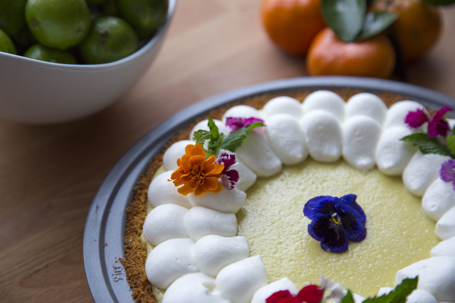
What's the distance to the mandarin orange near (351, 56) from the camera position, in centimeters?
The depth is 47.2 cm.
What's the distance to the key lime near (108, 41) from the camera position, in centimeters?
The depth is 41.2 cm.
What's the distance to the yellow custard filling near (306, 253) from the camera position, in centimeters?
The depth is 36.9 cm.
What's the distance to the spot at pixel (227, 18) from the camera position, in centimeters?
The depth is 57.3 cm.
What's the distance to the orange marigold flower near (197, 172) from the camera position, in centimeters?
The depth is 36.7 cm.
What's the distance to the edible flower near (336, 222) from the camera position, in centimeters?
The depth is 37.1 cm.
